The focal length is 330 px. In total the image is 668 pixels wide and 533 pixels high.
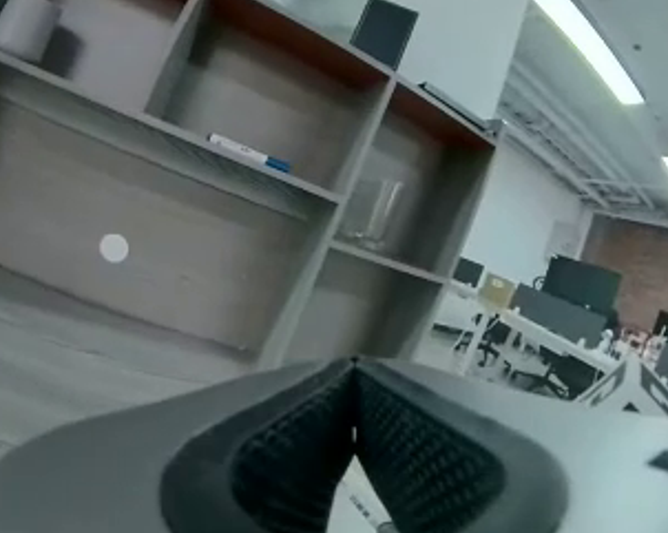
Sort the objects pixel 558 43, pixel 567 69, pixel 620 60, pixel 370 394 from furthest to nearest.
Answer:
pixel 567 69 → pixel 558 43 → pixel 620 60 → pixel 370 394

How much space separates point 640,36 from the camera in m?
1.39

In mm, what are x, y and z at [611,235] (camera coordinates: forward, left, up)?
(4358, -4415, 308)

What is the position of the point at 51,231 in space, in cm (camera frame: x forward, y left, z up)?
(47.4, 47.6, 3.9)

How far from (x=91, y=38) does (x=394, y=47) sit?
501 mm

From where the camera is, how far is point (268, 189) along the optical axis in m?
0.56

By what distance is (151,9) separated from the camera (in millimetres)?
408

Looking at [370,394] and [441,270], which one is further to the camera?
[441,270]

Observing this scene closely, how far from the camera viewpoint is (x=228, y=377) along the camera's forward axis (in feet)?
1.77

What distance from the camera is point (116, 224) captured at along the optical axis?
508 mm

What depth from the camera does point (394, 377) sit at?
10.3 centimetres

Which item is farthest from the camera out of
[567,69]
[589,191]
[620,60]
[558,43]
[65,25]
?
[589,191]

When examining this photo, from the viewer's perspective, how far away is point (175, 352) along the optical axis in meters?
0.54

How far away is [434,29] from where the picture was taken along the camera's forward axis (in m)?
0.57

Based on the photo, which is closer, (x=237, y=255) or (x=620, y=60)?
(x=237, y=255)

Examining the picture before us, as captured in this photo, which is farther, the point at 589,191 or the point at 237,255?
the point at 589,191

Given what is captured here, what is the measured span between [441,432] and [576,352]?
8.368ft

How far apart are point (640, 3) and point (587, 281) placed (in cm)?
198.3

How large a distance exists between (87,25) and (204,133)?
0.28m

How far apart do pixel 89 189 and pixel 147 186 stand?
3.88 inches

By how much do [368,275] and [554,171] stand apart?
474.0 cm

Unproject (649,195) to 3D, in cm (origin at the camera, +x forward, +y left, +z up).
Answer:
(349.0, -440.5, 77.9)

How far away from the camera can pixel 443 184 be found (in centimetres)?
65.4
